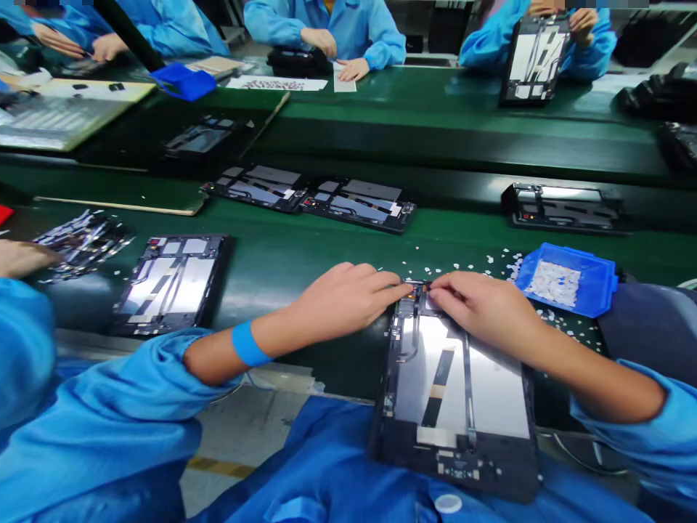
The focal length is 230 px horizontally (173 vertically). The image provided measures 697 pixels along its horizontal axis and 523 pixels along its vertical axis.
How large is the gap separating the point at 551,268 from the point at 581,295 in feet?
0.26

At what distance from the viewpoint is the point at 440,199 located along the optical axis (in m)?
0.54

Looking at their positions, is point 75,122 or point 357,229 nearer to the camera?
point 357,229

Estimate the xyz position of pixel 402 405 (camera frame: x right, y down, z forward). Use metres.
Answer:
(0.058, 0.199, 0.237)

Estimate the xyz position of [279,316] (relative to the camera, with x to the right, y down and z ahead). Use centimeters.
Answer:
(-7.1, 7.7, 25.4)

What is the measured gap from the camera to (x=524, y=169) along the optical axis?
56.3cm

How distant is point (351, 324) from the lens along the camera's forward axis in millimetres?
244

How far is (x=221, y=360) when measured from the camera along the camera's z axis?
238 mm

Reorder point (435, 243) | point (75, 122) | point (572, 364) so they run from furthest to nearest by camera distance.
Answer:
point (75, 122) > point (435, 243) > point (572, 364)

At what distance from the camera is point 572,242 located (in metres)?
0.44

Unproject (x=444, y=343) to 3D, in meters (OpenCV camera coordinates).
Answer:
(0.114, 0.127, 0.261)

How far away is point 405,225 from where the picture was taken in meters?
0.49

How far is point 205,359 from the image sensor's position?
23.9 cm

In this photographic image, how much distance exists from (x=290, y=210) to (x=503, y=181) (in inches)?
21.19

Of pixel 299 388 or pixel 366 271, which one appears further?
pixel 299 388

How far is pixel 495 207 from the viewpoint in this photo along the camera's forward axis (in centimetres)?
52.7

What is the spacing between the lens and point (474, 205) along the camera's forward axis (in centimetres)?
53.2

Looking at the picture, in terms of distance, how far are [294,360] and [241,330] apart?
353 mm

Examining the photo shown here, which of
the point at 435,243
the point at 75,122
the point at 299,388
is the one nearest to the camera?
the point at 299,388

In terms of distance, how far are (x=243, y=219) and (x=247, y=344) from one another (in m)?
0.41

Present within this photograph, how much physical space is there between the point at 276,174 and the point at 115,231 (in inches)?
15.31

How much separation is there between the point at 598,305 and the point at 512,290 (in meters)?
0.28
